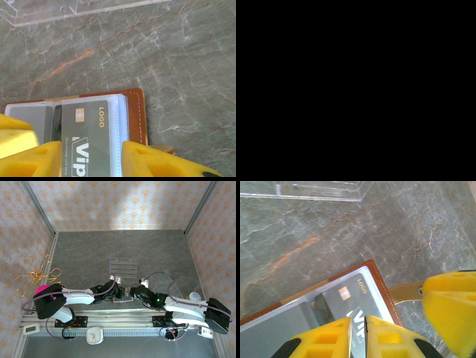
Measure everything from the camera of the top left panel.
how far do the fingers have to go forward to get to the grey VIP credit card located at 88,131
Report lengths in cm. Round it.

5 centimetres

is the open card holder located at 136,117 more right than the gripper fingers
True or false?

True

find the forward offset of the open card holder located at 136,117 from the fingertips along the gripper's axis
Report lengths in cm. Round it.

5 centimetres

